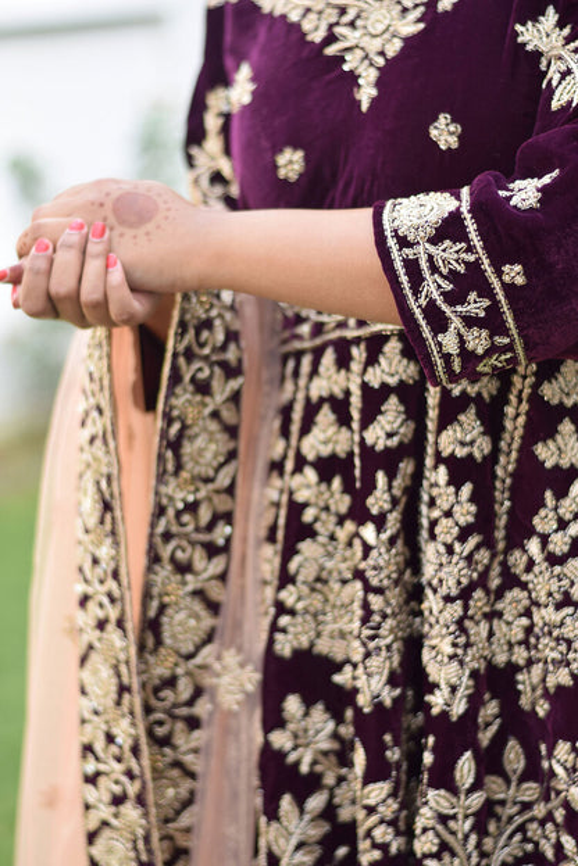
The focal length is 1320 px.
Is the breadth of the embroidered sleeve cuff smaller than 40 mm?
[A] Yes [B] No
B
